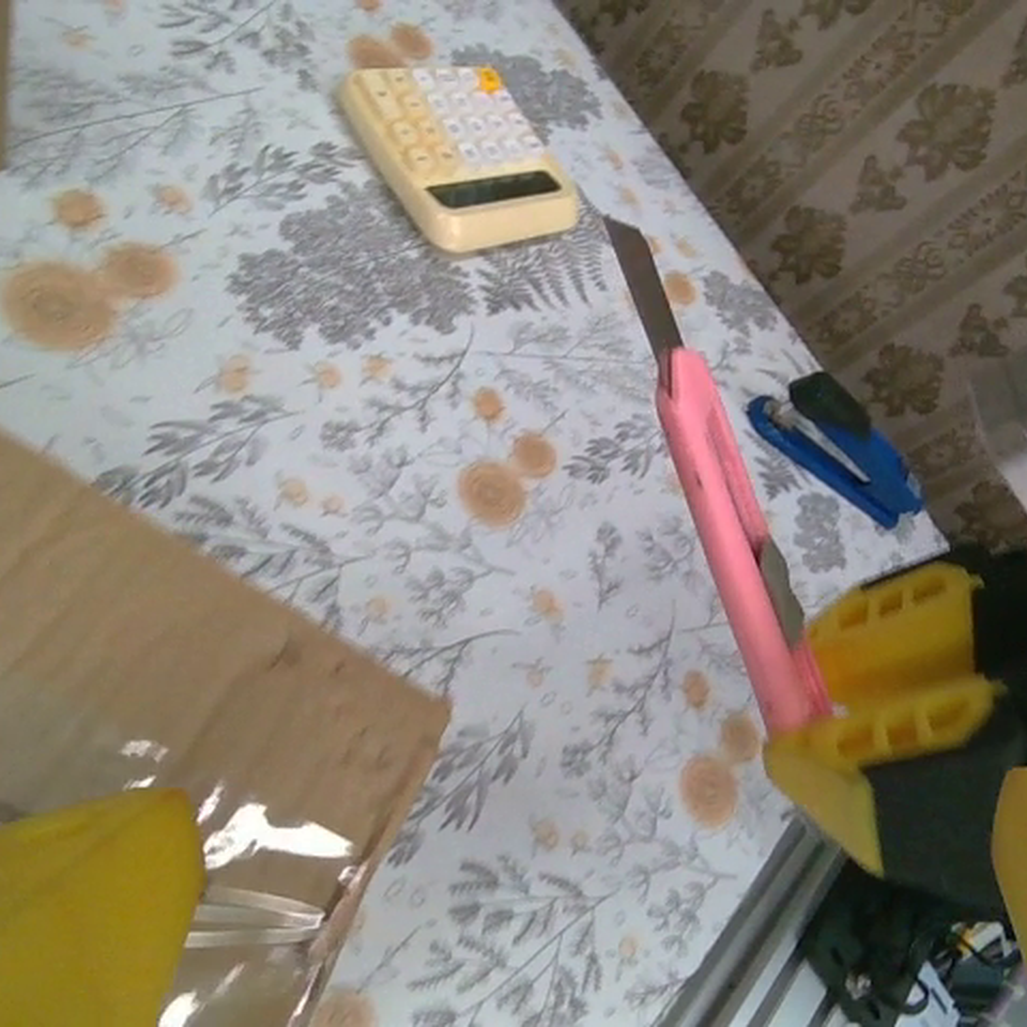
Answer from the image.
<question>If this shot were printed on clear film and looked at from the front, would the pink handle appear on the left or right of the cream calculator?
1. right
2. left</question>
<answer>1. right</answer>
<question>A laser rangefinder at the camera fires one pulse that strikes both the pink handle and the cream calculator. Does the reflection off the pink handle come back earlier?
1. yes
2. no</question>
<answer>1. yes</answer>
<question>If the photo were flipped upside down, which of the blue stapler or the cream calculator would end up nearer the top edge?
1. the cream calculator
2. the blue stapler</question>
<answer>2. the blue stapler</answer>
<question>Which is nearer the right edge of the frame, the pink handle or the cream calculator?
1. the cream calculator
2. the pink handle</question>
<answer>2. the pink handle</answer>
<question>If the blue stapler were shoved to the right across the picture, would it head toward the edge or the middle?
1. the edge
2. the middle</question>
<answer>1. the edge</answer>
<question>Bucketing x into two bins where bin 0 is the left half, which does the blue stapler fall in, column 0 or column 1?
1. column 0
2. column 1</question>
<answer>2. column 1</answer>
